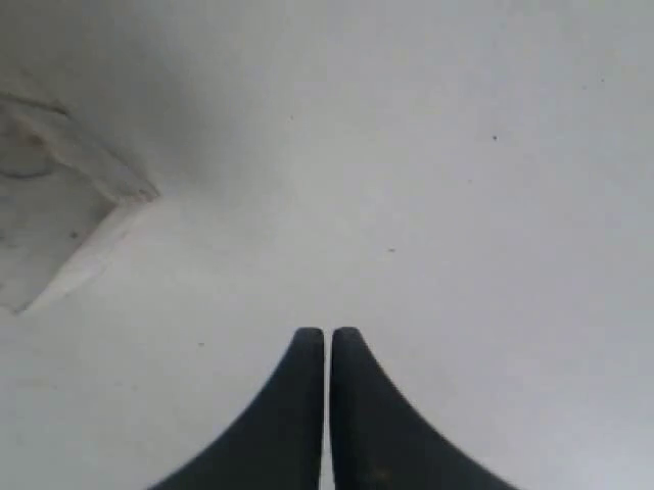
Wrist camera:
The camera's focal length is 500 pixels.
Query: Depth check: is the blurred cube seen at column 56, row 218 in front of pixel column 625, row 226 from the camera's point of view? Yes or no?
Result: Yes.
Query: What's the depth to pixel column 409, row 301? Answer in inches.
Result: 6.6 in.
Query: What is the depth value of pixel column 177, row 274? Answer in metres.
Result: 0.167 m.
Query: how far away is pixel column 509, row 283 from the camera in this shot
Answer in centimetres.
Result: 16.8 cm.
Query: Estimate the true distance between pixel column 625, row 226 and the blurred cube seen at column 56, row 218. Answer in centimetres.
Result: 17.0 cm.
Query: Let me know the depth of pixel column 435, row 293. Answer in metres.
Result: 0.168 m.
